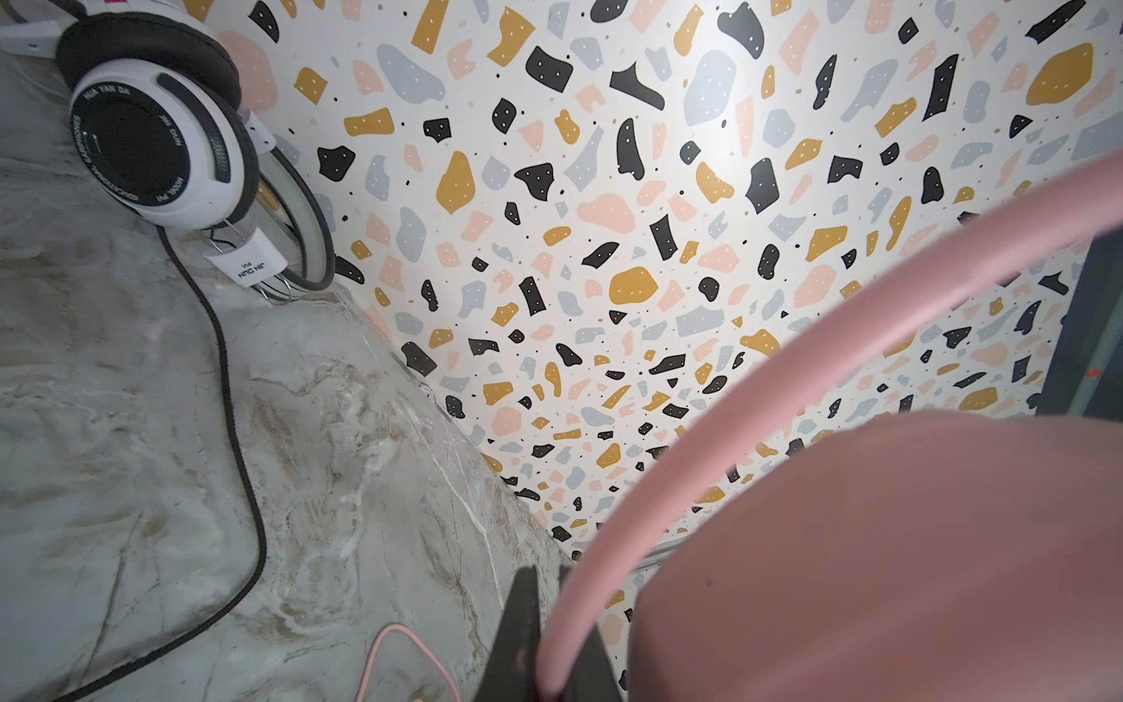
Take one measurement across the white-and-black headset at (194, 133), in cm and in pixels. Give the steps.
Physical size ≈ 11.6 cm
Edges: (111, 195), (240, 100)
Apparent size = √((240 − 111)² + (195 − 100)²) = 160 px
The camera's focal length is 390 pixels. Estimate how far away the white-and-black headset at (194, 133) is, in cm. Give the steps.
Distance from the camera = focal length × physical size ÷ apparent size = 390 × 11.6 ÷ 160 = 28.3 cm
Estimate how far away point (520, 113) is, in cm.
41.2
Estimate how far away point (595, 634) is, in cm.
6.6
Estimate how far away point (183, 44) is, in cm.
27.1
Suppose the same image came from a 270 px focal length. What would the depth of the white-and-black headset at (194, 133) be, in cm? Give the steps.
Distance from the camera = focal length × physical size ÷ apparent size = 270 × 11.6 ÷ 160 = 19.6 cm
